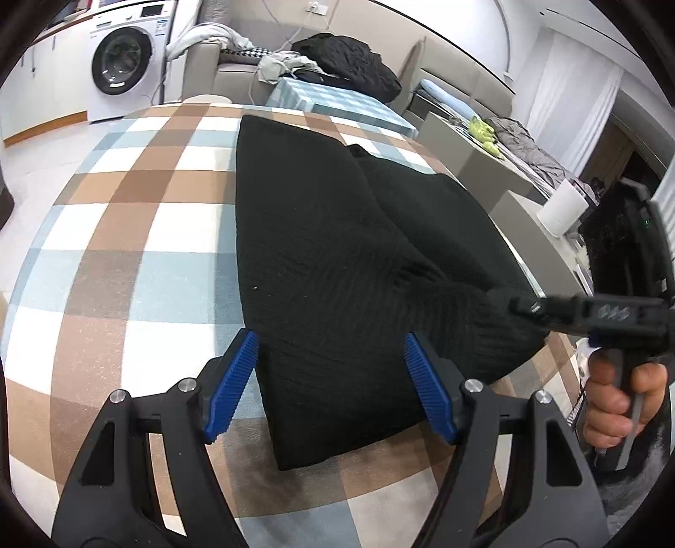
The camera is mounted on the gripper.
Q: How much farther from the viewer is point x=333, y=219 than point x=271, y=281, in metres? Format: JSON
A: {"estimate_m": 0.064}
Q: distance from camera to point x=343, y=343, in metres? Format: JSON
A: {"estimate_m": 0.168}
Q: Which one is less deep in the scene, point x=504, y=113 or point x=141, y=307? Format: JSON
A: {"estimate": "point x=141, y=307"}
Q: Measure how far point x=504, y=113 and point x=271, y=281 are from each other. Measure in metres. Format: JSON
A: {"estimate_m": 4.674}
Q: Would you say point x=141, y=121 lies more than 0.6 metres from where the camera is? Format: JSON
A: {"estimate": false}
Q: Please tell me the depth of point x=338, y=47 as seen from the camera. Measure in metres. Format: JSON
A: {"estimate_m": 1.513}
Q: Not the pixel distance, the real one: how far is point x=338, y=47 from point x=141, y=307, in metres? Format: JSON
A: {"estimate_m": 2.215}
